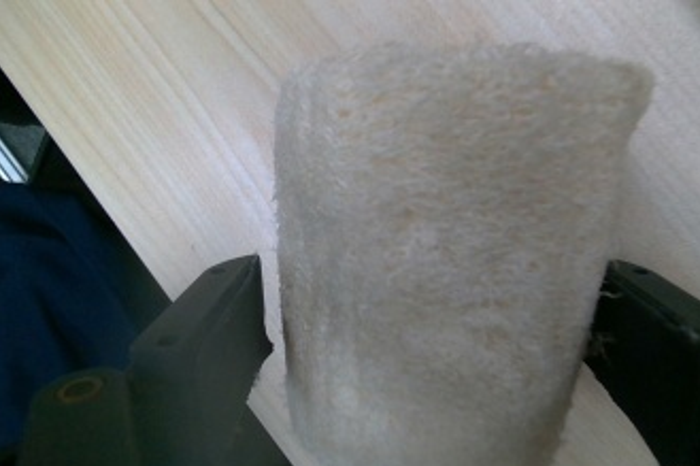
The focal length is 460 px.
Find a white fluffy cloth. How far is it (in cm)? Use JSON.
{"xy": [452, 147], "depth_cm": 5.7}
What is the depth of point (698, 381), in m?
0.07
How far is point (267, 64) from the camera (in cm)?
13.7
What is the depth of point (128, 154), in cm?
16.4
